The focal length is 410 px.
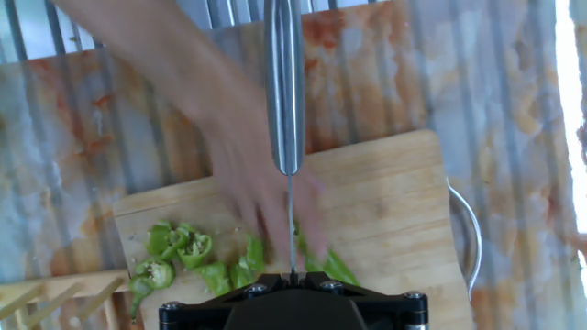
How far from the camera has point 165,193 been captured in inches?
16.65

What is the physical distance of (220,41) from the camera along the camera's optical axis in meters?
0.424

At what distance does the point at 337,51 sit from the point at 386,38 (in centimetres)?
5.1

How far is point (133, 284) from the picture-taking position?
415 millimetres

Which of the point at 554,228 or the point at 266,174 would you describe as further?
the point at 554,228

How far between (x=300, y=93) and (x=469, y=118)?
0.325 metres

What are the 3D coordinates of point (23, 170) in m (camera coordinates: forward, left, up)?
(0.437, 0.288, 0.001)

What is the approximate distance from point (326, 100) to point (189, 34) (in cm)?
16.2

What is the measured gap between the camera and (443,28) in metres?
0.422

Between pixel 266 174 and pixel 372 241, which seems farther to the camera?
pixel 372 241

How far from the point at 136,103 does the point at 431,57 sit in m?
0.307

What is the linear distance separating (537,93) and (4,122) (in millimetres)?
554

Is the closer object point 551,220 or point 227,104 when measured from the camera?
point 227,104

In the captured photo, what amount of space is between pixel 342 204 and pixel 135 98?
24.0 centimetres

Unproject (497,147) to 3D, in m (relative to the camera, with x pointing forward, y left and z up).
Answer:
(0.434, -0.209, 0.025)

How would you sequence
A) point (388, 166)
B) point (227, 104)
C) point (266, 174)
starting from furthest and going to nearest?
point (388, 166) → point (266, 174) → point (227, 104)

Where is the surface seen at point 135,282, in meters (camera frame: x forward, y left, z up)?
(0.415, 0.162, -0.112)

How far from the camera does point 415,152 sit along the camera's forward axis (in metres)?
0.419

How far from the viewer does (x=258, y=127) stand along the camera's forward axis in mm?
349

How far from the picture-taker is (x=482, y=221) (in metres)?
0.442

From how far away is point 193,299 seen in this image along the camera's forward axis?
0.433 metres

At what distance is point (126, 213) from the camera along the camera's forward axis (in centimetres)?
42.4

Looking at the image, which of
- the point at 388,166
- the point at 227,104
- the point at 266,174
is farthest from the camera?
the point at 388,166
